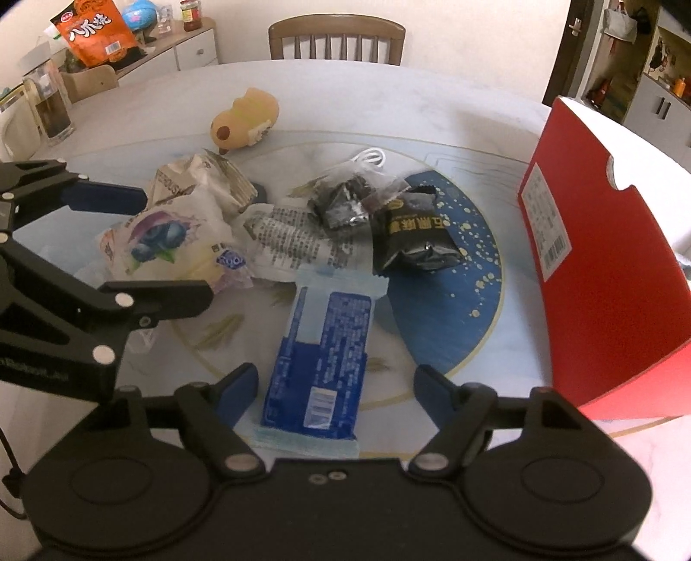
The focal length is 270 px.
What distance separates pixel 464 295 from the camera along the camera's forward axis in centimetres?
15.4

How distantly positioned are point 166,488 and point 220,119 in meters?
0.272

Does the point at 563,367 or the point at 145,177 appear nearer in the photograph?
the point at 563,367

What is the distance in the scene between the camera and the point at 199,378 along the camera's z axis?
13.5cm

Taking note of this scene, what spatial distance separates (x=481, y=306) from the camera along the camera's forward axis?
0.151m

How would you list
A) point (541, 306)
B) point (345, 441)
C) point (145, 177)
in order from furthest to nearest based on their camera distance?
1. point (145, 177)
2. point (541, 306)
3. point (345, 441)

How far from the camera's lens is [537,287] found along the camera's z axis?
0.158 m

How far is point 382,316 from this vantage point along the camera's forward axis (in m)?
0.147

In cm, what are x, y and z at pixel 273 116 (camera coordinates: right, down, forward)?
(-6.6, -17.6, 22.2)

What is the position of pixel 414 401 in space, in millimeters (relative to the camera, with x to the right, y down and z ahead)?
(37, 54, 125)

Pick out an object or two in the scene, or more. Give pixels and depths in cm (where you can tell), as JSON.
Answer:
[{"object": "blue packet", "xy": [324, 358], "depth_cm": 12.5}, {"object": "black packet", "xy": [414, 241], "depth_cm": 14.5}, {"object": "snack bag", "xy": [99, 29]}, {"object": "white printed packet", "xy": [293, 241]}]

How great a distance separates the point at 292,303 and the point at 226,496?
0.113m

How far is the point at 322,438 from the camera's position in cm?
10.9

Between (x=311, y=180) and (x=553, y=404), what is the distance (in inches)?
8.24

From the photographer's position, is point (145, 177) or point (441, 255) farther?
point (145, 177)

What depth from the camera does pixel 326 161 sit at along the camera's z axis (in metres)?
0.212

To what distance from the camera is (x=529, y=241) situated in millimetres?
176

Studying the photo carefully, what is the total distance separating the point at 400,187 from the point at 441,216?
4.6 cm
